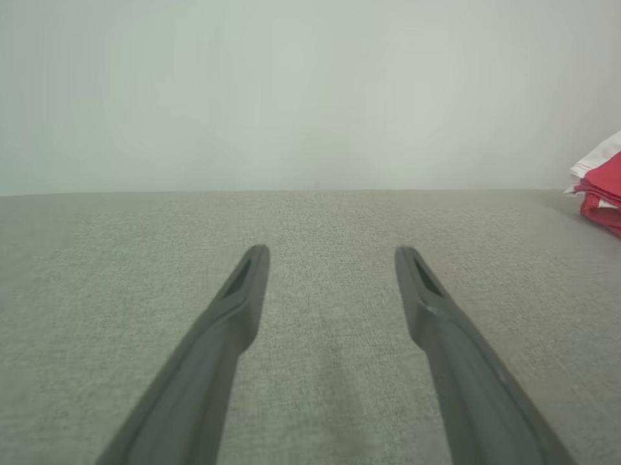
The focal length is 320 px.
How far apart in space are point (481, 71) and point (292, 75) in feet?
1.010

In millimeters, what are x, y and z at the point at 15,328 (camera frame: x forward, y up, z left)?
(168, -53, 163)

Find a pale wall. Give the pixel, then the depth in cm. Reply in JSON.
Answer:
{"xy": [294, 97], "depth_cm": 46.9}

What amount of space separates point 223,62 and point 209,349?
17.82 inches

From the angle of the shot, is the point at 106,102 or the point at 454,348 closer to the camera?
the point at 454,348

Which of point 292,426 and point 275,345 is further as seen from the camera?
point 275,345

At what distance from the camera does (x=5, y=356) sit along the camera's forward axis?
0.153m

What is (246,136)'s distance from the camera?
48.6 cm

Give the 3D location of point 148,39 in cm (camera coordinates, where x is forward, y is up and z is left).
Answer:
(40.2, 24.6, 20.5)

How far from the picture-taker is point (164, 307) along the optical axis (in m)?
0.184

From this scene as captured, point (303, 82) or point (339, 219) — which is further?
point (303, 82)

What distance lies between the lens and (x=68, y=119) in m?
0.431

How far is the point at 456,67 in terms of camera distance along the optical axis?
486 millimetres

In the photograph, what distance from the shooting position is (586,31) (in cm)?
48.9

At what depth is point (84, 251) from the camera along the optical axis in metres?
0.230

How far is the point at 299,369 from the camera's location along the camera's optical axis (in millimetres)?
154

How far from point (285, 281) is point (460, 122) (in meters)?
0.486

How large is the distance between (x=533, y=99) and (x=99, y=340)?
69.7 cm
